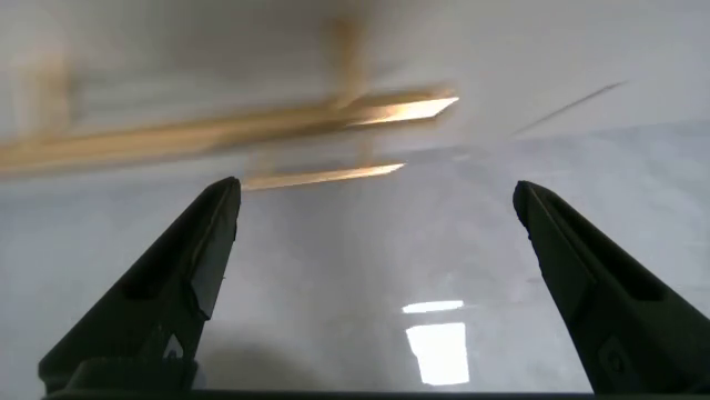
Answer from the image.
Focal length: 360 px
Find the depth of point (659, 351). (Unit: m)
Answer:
Its depth is about 0.07 meters.
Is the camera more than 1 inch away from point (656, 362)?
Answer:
Yes
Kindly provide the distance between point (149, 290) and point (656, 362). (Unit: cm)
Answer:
Approximately 10 centimeters.
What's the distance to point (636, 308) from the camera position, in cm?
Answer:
It's 7 centimeters away.
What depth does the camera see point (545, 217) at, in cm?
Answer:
Somewhere near 10 centimeters.
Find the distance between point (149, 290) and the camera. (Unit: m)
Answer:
About 0.08 meters from the camera.
